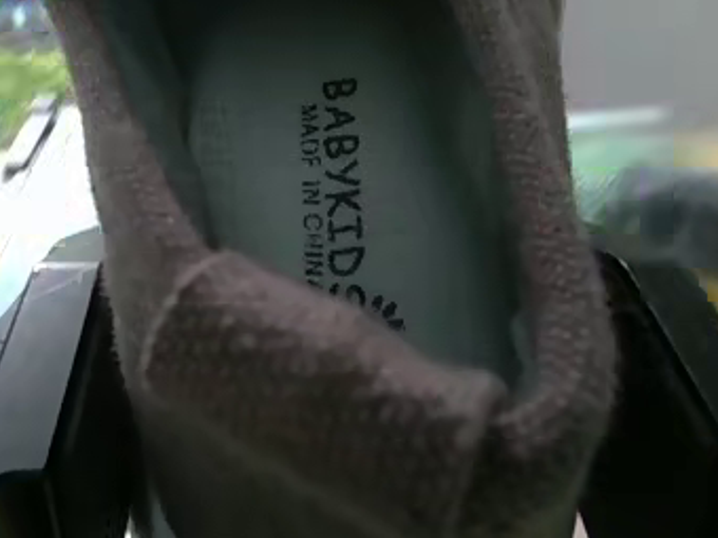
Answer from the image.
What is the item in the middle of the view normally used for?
Wearing on a foot
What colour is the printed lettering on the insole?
Black
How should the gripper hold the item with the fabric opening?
Grip it gently by the fabric edge at its opening so it isn't crushed out of shape.
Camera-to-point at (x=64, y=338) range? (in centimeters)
7.1 centimeters
